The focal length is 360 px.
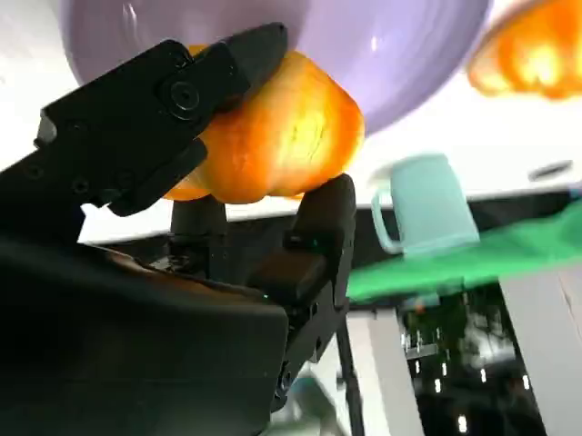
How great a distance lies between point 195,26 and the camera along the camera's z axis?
0.178 m

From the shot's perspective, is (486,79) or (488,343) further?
(488,343)

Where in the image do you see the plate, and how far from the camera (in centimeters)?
(400, 54), 20.9 centimeters

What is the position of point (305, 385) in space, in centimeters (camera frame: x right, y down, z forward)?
(4.9, 58.0, 124.9)

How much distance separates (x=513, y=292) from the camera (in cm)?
223.3

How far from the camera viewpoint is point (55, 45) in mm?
180

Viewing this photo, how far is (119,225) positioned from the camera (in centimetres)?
44.3

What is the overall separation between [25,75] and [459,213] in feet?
1.222

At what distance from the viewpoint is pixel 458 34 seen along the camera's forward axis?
0.602 ft

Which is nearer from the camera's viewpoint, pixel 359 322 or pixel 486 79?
pixel 486 79

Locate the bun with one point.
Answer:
(274,136)

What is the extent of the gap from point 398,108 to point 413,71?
0.028 meters

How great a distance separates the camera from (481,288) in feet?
11.633

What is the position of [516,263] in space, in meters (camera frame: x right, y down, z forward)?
(0.518, 0.098, 0.811)

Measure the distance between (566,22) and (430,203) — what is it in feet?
0.668

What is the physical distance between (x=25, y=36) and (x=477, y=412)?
4605mm

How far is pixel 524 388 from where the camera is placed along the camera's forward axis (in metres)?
3.609

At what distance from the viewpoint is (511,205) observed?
776 mm

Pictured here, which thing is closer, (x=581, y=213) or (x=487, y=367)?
(x=581, y=213)
